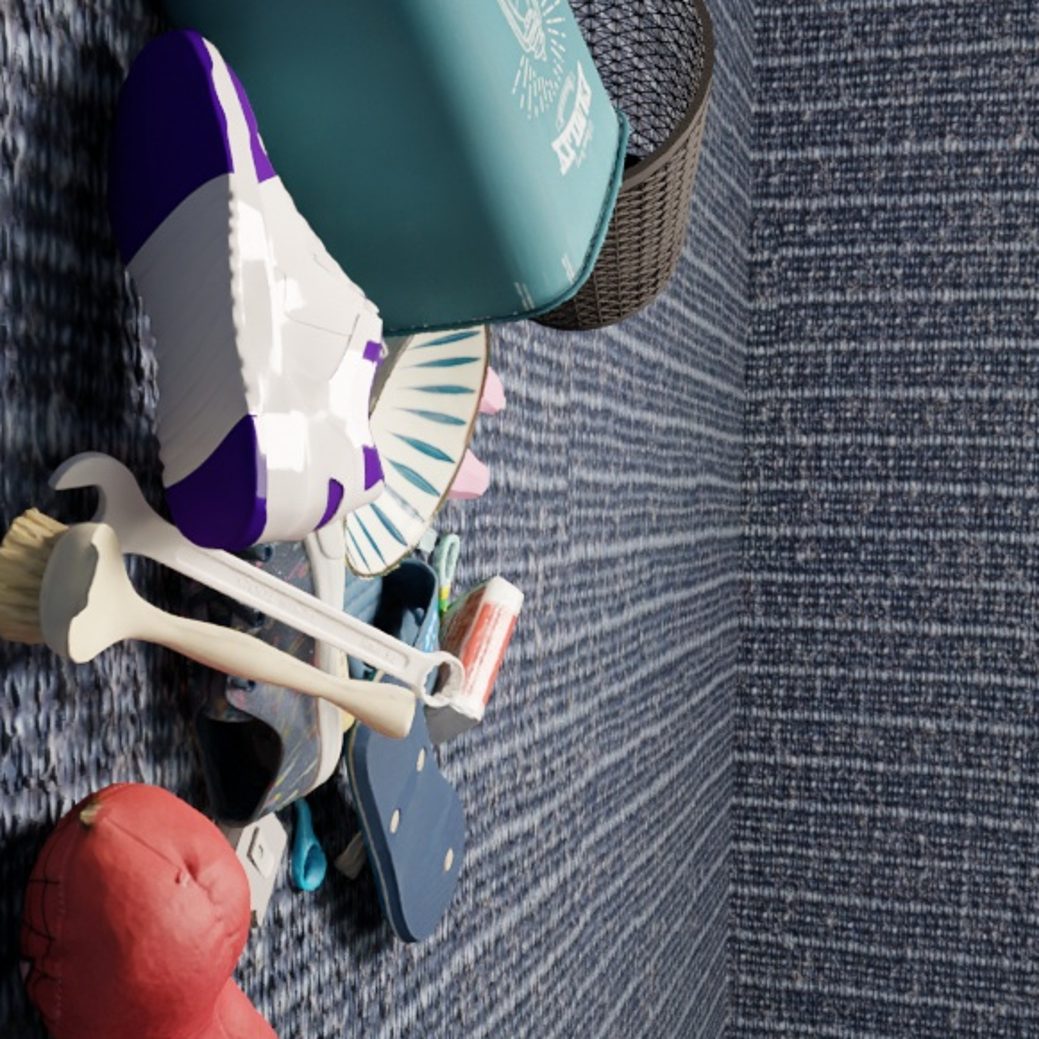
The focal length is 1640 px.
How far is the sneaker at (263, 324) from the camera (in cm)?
76.3
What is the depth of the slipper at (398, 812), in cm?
108.9
